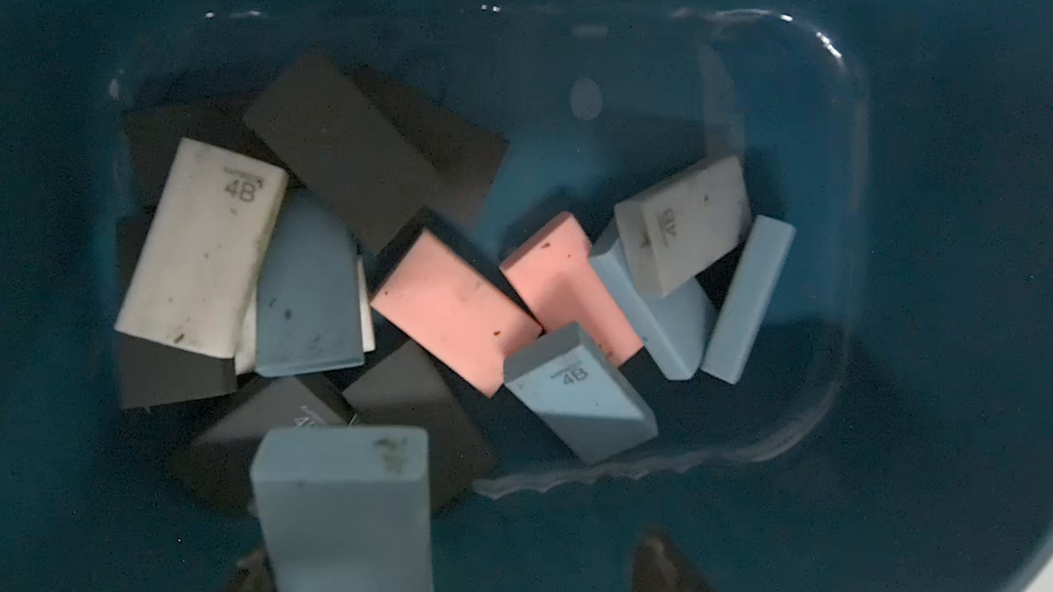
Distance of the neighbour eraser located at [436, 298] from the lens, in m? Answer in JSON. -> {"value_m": 0.153}
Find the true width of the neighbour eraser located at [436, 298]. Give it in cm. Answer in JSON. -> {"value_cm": 2.5}
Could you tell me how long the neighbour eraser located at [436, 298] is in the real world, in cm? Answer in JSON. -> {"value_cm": 4.0}
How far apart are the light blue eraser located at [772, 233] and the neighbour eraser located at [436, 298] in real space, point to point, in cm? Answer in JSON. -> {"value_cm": 9.4}
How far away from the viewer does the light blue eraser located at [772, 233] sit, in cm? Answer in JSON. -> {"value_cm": 15.1}
